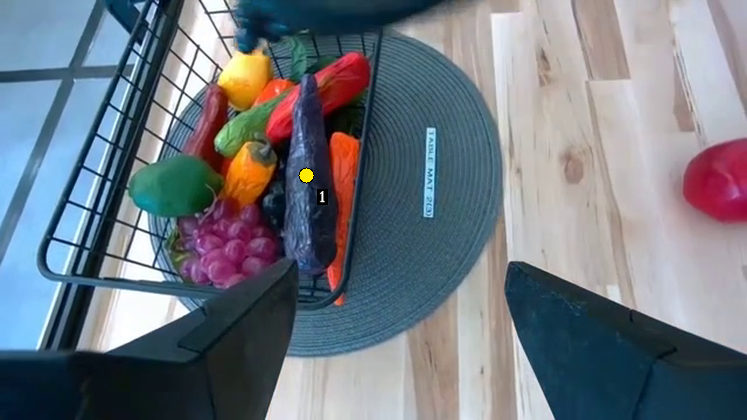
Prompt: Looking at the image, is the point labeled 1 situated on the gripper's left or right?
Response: Left, I think.

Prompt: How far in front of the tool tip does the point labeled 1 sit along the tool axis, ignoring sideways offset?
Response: Around 188 mm to go.

